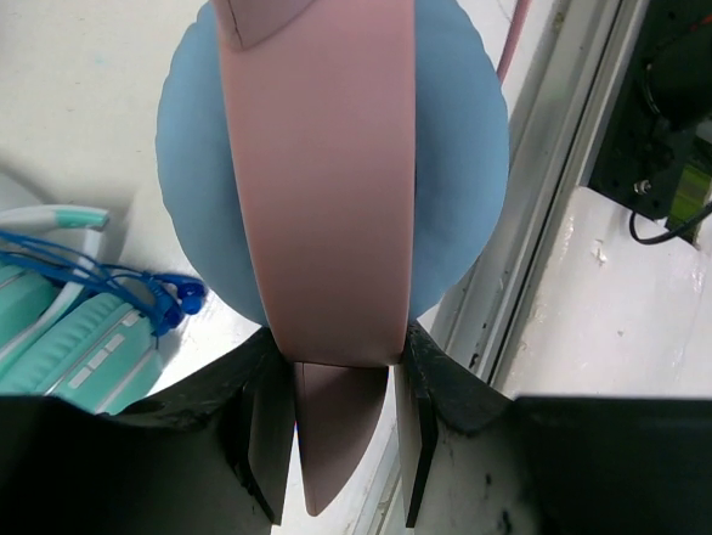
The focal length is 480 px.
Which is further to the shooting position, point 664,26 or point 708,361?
point 708,361

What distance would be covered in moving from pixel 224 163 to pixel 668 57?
36.9cm

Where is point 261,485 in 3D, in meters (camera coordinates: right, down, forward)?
(-0.019, 0.043, 0.095)

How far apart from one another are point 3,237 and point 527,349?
0.320 meters

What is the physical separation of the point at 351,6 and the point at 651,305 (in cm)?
38.5

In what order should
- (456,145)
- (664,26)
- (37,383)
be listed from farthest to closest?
(664,26), (37,383), (456,145)

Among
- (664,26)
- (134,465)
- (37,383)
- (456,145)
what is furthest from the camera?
(664,26)

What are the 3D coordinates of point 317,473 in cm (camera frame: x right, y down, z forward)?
(-1.0, 5.4, 12.4)

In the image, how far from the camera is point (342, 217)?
82mm

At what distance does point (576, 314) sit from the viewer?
348mm

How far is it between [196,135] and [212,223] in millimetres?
18

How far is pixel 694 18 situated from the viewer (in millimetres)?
362

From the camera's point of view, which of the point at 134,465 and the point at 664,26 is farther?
the point at 664,26

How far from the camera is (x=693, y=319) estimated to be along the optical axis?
378 millimetres

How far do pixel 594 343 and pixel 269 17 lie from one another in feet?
1.169

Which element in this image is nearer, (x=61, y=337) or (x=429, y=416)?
(x=429, y=416)

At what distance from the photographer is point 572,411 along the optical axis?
0.034 m

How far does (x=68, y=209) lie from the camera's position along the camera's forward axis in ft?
0.803

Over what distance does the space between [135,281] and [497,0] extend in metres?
0.307

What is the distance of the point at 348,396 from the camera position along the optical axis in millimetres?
117

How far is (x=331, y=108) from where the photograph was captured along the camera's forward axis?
7.2 centimetres

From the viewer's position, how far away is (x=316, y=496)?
12.7cm

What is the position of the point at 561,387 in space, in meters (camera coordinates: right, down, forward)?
(0.151, 0.088, 0.345)
